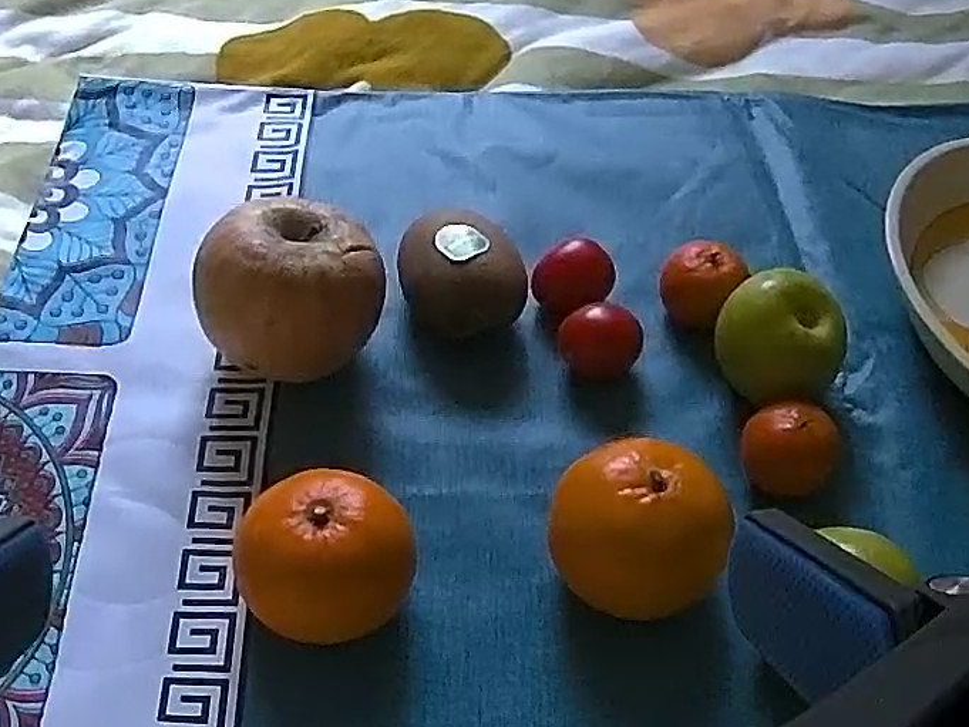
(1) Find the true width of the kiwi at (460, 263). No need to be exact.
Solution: It measures about 5 centimetres.
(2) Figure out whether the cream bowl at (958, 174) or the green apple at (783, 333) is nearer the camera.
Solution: That would be the green apple.
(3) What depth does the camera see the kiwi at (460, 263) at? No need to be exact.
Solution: Its depth is about 41 centimetres.
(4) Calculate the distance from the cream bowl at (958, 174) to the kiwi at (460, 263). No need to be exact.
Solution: Estimated: 26 centimetres.
